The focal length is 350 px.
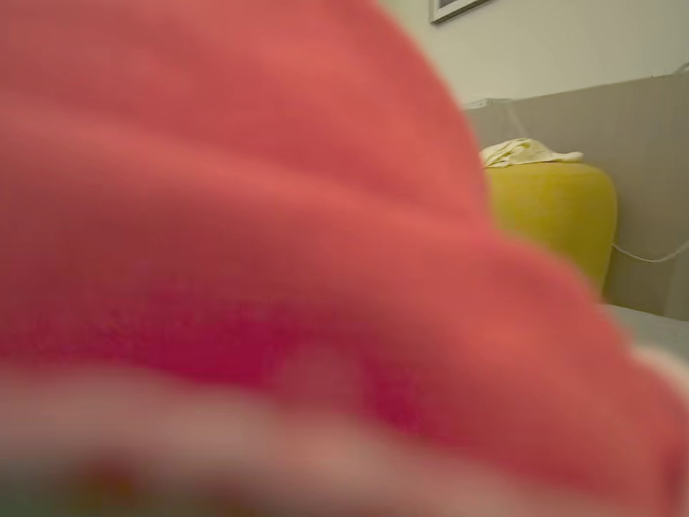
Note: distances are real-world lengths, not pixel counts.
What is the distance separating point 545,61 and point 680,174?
74.2 centimetres

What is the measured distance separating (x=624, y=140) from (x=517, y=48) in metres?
0.733

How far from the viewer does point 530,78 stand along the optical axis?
1.441 m

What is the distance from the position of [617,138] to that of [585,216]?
254 millimetres

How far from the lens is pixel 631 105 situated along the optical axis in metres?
0.940

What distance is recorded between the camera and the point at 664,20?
3.452 feet

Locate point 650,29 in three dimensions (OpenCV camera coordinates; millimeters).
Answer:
(936, -702, 1090)

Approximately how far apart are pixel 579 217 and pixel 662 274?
0.271 metres

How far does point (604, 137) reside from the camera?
3.296 ft

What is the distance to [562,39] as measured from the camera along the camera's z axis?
131.5cm

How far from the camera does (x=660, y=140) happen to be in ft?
2.959

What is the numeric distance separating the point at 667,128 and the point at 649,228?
24.9 cm

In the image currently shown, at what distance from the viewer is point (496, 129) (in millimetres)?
1272

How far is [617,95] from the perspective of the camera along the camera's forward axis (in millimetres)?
963

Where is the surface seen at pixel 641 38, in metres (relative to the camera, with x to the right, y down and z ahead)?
(0.924, -0.686, 1.114)

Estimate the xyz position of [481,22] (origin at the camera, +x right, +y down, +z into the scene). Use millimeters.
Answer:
(599, -1035, 1576)

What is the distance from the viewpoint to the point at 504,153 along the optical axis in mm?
1049
